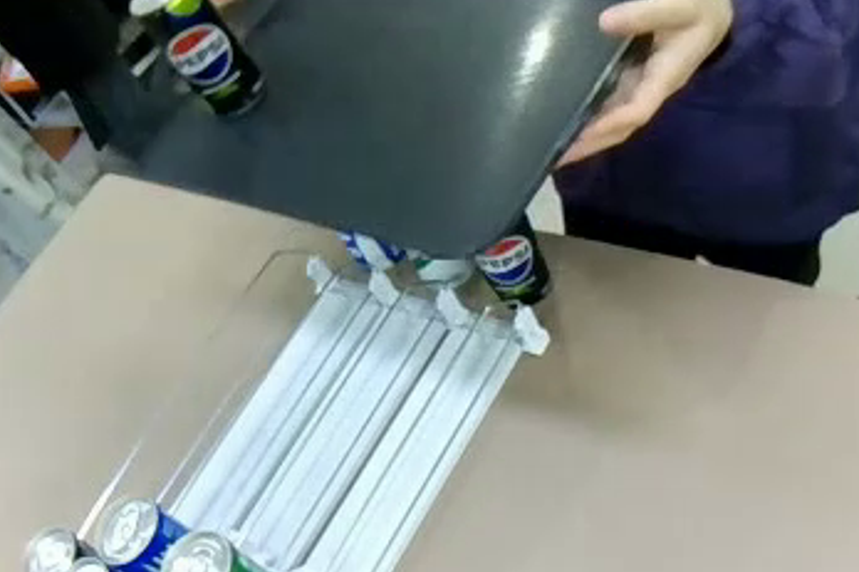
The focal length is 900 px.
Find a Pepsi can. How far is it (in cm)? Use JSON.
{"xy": [528, 278], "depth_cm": 69.4}
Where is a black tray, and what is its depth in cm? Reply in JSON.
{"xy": [434, 70], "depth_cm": 57.6}
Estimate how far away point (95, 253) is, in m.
1.02
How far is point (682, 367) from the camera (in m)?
0.64
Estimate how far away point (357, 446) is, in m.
0.70
